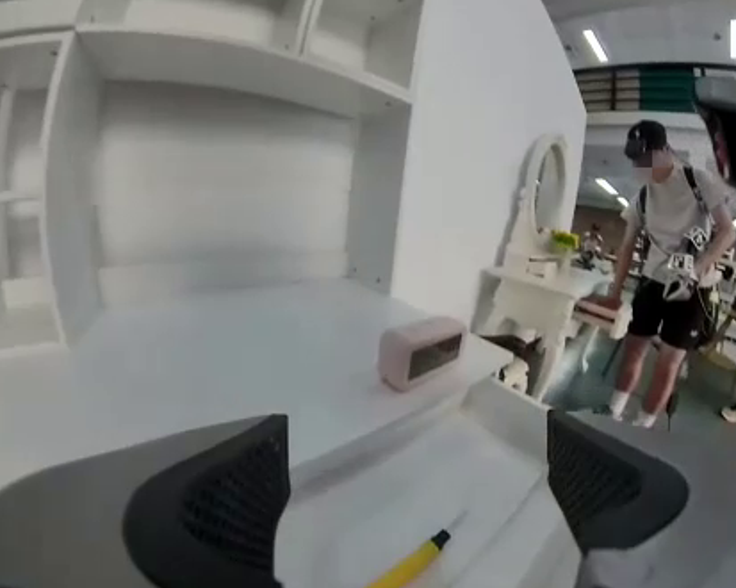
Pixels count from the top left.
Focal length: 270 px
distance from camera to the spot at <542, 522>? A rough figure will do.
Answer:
The image puts the spot at <542, 522> at a depth of 24 cm.
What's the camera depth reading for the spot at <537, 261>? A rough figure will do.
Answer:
The camera is separated from the spot at <537, 261> by 115 cm.
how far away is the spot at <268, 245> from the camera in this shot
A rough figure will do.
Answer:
The spot at <268, 245> has a depth from the camera of 75 cm.
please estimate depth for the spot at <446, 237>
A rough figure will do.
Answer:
The spot at <446, 237> has a depth from the camera of 106 cm.
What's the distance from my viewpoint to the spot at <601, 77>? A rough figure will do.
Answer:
The image puts the spot at <601, 77> at a depth of 229 cm.
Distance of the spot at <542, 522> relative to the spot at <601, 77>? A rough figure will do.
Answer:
The Euclidean distance from the spot at <601, 77> to the spot at <542, 522> measures 503 cm.
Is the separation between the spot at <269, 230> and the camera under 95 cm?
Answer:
yep
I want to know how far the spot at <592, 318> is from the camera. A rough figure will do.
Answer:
Relative to the camera, the spot at <592, 318> sits at a depth of 92 cm.
